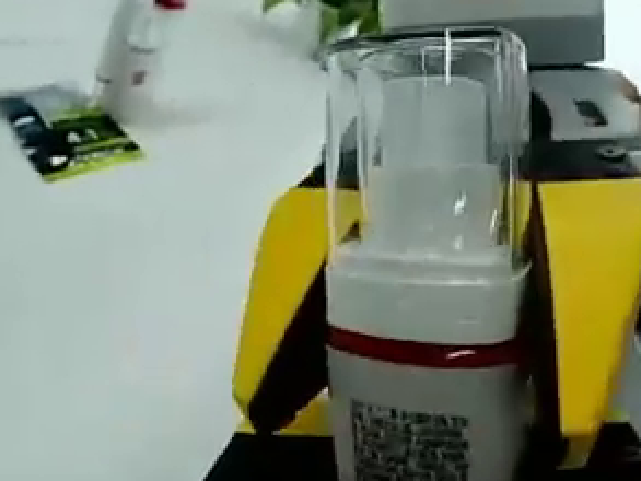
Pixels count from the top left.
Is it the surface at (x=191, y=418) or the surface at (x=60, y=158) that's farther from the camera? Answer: The surface at (x=60, y=158).
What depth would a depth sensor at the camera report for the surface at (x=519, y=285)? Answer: 5.7 centimeters.
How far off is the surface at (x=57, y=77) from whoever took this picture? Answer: 45.1 centimeters.
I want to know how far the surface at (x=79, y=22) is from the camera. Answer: 60.1 centimeters.
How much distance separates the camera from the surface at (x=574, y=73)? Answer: 12.4 centimeters.
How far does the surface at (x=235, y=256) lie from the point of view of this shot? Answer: 36.9 centimeters.
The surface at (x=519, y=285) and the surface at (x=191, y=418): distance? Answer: 22.8 centimeters.
